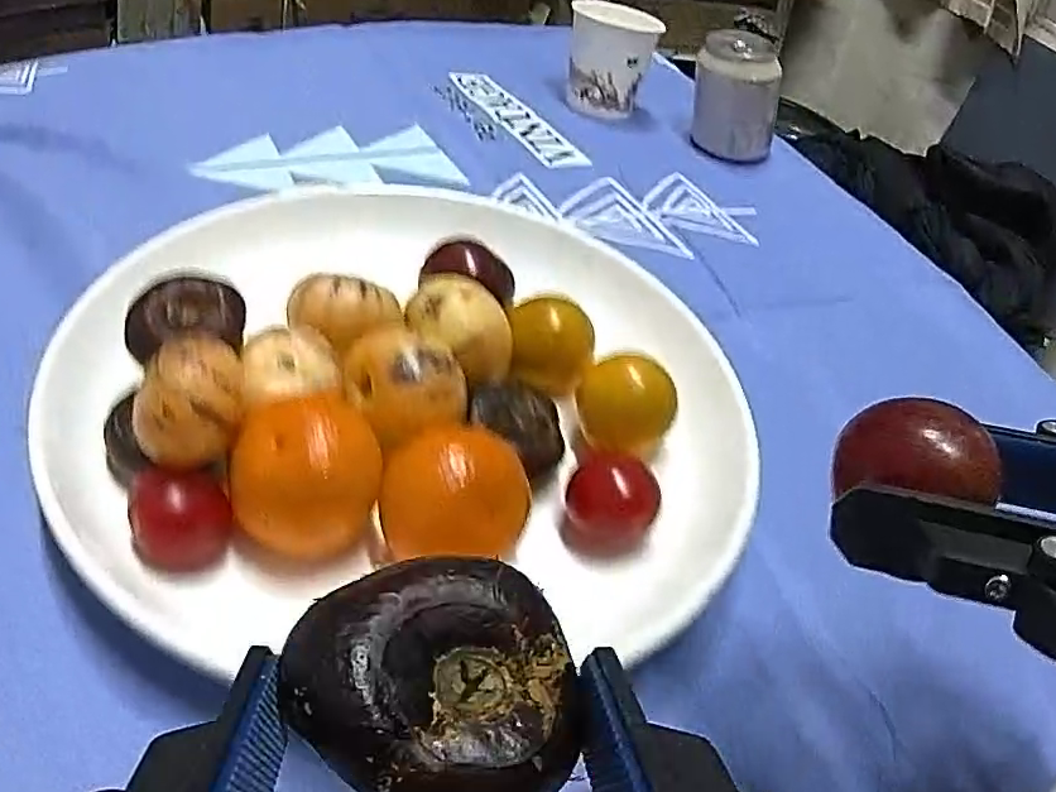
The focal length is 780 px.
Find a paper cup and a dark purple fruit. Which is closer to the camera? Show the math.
Paper cup: at (617, 39), depth ≈ 50.1 cm
Dark purple fruit: at (427, 678), depth ≈ 11.0 cm
Depths: 11.0 < 50.1
Answer: dark purple fruit
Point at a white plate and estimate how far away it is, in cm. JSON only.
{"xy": [630, 604], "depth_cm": 23.8}
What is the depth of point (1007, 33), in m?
0.967
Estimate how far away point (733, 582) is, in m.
0.264
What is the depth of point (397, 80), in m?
0.562
